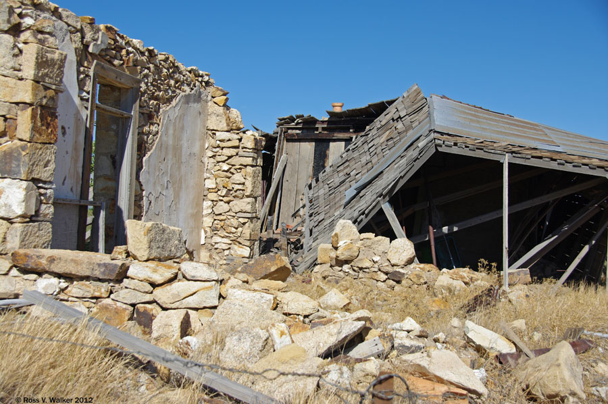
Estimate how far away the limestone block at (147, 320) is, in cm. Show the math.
Endpoints: (155, 303), (142, 330)
Physical span ≈ 27.9 cm
Span in pixels = √((155 − 142)² + (330 − 303)²) = 30 px
Focal length ≈ 440 px
Depth = focal length × physical span / span in pixels = 440 × 27.9 / 30 = 409.2 cm
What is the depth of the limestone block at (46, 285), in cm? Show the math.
Endpoints: (35, 286), (59, 286)
Physical span ≈ 22.9 cm
Span in pixels = 59 − 35 = 24 px
Depth = focal length × physical span / span in pixels = 440 × 22.9 / 24 = 419.8 cm
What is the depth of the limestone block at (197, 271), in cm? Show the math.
Endpoints: (179, 270), (219, 273)
Physical span ≈ 39.6 cm
Span in pixels = √((219 − 179)² + (273 − 270)²) = 40 px
Depth = focal length × physical span / span in pixels = 440 × 39.6 / 40 = 435.6 cm
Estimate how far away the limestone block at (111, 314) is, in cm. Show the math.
Endpoints: (94, 306), (130, 318)
Physical span ≈ 35.6 cm
Span in pixels = √((130 − 94)² + (318 − 306)²) = 38 px
Depth = focal length × physical span / span in pixels = 440 × 35.6 / 38 = 412.2 cm
